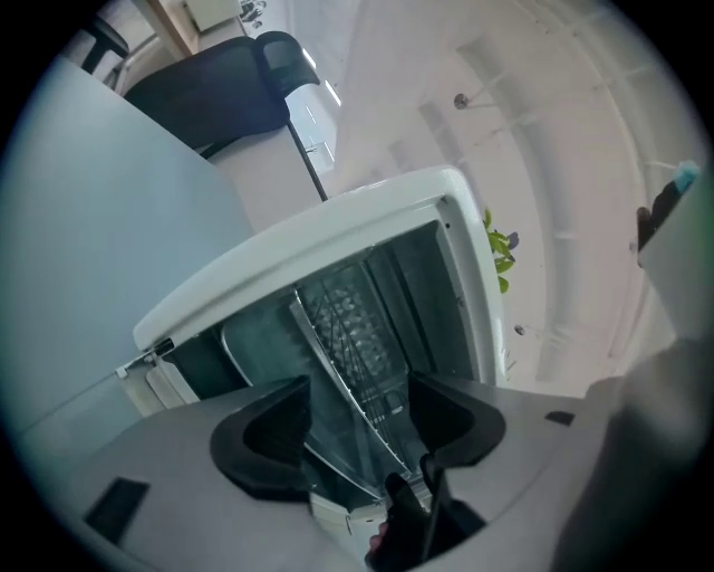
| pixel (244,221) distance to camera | 407 mm. |
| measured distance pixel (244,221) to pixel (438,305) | 523 mm. |
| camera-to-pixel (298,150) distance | 427 mm. |
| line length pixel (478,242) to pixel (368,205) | 68 mm. |
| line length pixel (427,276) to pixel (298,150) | 583 mm. |
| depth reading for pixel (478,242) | 86 mm. |
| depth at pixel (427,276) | 122 mm. |
